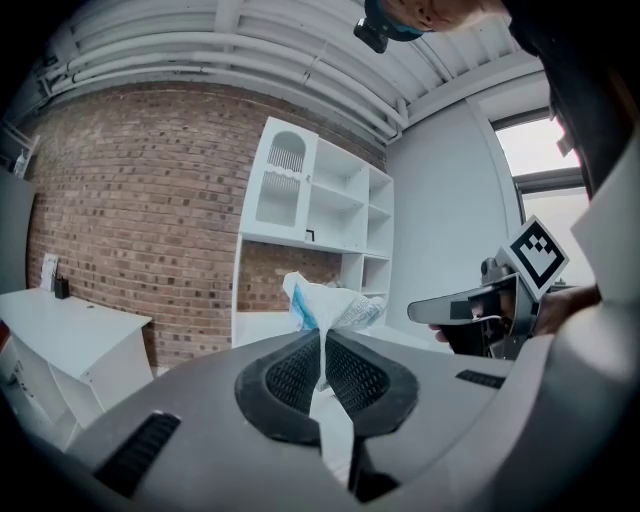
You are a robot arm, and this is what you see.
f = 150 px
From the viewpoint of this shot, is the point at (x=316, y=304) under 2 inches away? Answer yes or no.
no

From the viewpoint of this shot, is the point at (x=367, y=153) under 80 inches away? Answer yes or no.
yes

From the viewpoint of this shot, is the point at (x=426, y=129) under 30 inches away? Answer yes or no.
no

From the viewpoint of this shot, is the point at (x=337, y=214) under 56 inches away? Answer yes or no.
yes

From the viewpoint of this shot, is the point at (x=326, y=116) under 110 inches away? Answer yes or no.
yes

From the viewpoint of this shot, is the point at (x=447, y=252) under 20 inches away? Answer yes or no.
no

